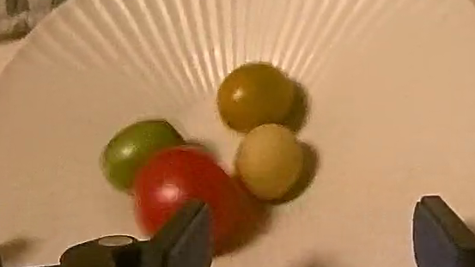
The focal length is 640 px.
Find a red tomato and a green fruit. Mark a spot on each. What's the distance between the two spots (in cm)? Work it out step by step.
Red tomato: at (177, 176), depth ≈ 21.4 cm
Green fruit: at (139, 141), depth ≈ 23.5 cm
Offset in the image plane ≈ 2.1 cm
Depth offset = 23.5 − 21.4 = 2.1 cm
Straight-line distance = √(offset in the image plane² + depth offset²) = √(2.1² + 2.1²) = 3.0 cm
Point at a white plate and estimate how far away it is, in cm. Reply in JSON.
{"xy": [392, 56], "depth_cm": 24.5}
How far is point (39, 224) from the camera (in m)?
0.223
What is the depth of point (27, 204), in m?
0.228
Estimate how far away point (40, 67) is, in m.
0.267
